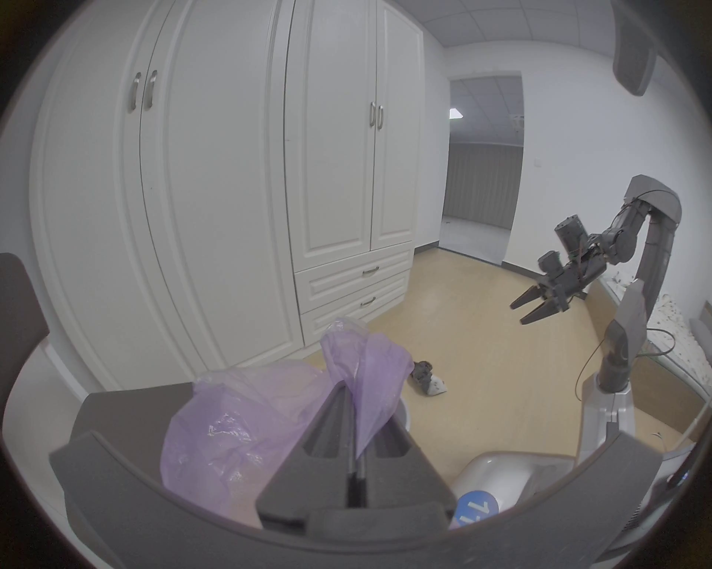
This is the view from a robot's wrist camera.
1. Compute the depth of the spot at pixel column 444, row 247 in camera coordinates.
about 273.3 cm
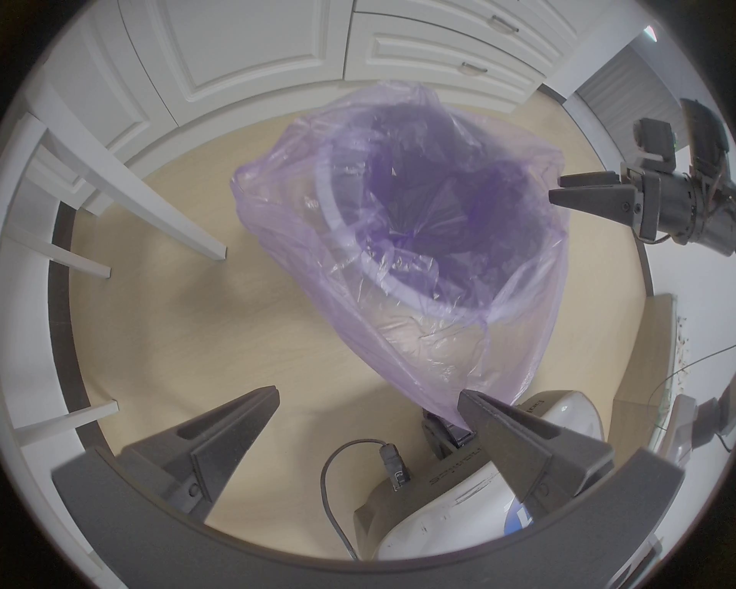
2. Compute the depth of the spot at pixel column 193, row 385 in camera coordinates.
about 28.0 cm
